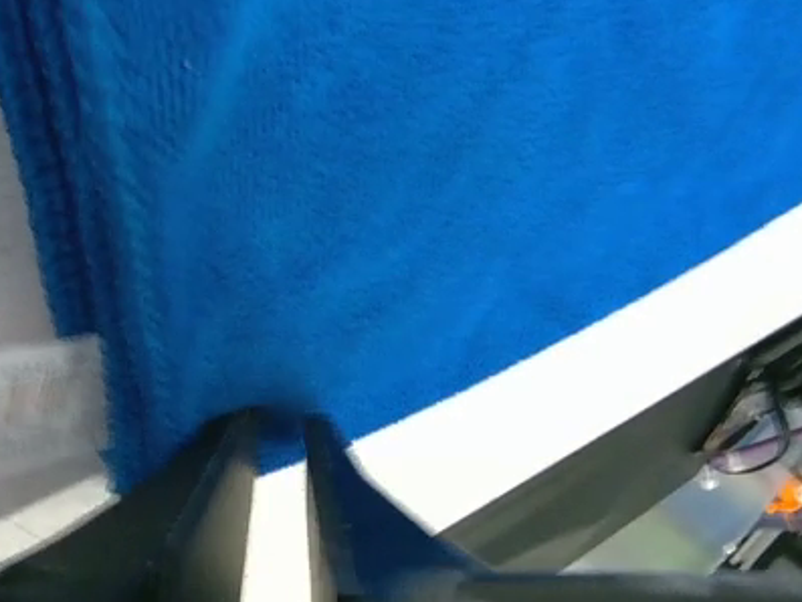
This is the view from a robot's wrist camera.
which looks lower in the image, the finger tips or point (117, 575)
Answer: point (117, 575)
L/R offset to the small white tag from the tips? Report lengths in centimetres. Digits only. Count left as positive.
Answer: 3.9
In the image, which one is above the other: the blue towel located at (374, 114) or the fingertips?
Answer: the blue towel located at (374, 114)
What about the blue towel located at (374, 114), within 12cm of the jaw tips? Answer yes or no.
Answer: yes
